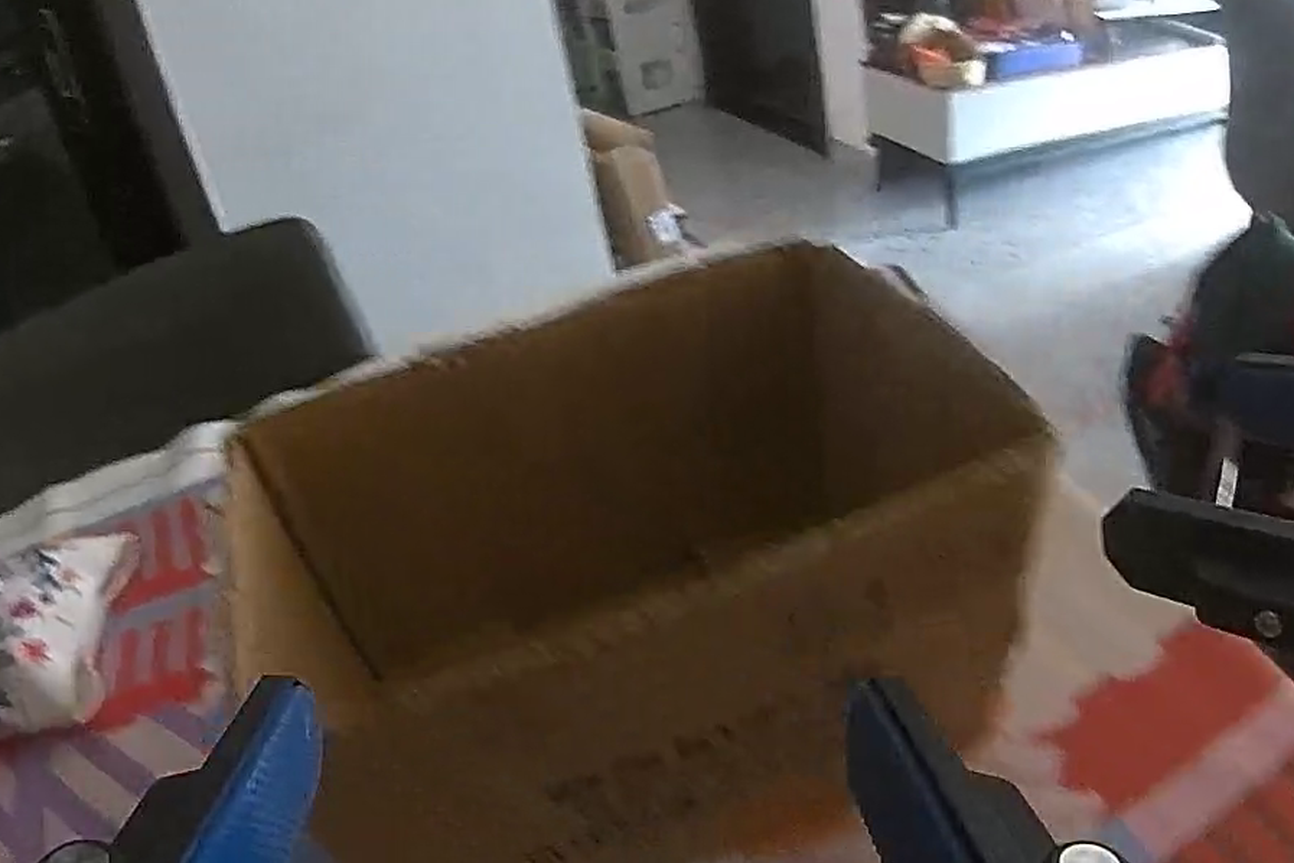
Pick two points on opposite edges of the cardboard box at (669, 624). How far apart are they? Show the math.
True size ≈ 20.1 cm
Opposite edges: (560, 314), (746, 842)
Size in pixels = sqrt((746 - 560)^2 + (842 - 314)^2) = 560 px
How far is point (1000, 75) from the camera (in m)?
1.966
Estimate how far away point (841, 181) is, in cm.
257.3
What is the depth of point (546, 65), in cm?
132.0
